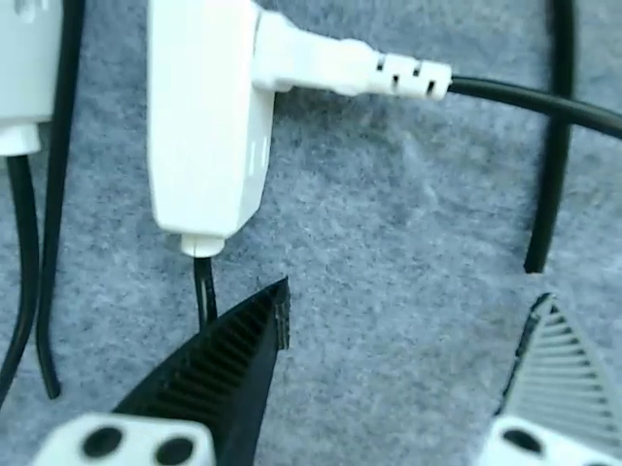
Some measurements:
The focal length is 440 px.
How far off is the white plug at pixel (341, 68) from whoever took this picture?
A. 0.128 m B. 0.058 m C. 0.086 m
C. 0.086 m

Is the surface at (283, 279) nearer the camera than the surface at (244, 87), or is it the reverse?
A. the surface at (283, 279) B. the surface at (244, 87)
B. the surface at (244, 87)

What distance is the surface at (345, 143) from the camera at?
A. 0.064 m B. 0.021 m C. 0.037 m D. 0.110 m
D. 0.110 m

